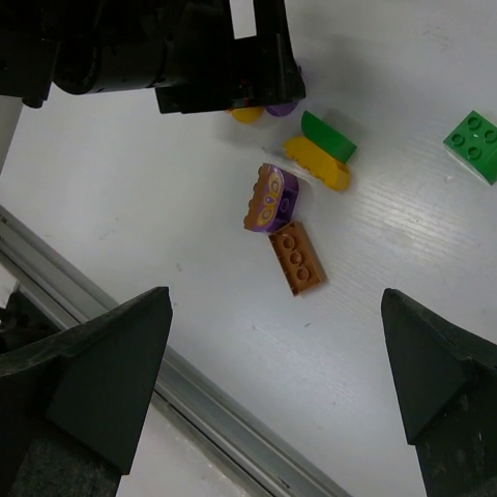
[request] If the green square brick at [475, 142] were picked up and set down at the yellow lego at [310, 157], which way would it have moved across the image: left or right?
[reply] left
[request] Does the purple lego at [278, 186] have a width below 3 in?
[reply] Yes.
[request] The green square brick at [475, 142] is fixed in place; which horizontal direction should the purple lego at [278, 186] be shifted to reach it?
[reply] right
[request] In terms of width, is the yellow lego at [310, 157] larger than 1.7 in?
[reply] No.
